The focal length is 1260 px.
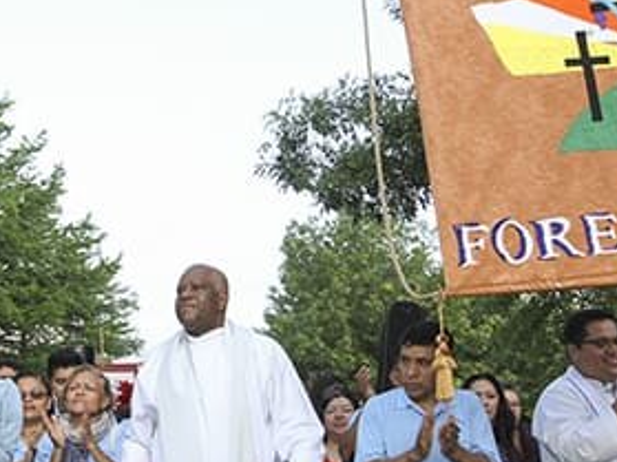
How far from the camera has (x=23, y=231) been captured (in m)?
26.9

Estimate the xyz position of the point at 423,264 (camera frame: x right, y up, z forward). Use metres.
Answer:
(4.66, -1.35, 51.83)

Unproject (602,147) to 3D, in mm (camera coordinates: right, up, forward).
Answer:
(1055, 303, 4622)

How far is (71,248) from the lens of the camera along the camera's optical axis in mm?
31898

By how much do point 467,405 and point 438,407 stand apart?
232 millimetres

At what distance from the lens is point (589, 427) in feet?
16.1

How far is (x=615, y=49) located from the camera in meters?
4.77

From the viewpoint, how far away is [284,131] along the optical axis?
575 inches

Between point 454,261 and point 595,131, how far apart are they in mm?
746

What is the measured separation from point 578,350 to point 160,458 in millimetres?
1773

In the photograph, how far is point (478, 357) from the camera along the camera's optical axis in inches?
1689

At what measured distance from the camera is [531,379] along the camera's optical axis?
26.7 metres

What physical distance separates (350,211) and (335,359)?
33.3 m

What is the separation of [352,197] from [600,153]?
9474 millimetres

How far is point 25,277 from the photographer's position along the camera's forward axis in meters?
27.2

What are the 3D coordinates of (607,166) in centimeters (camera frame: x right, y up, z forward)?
(107, 23, 460)

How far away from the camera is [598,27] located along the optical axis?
480 centimetres

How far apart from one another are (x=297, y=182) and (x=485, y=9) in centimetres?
978
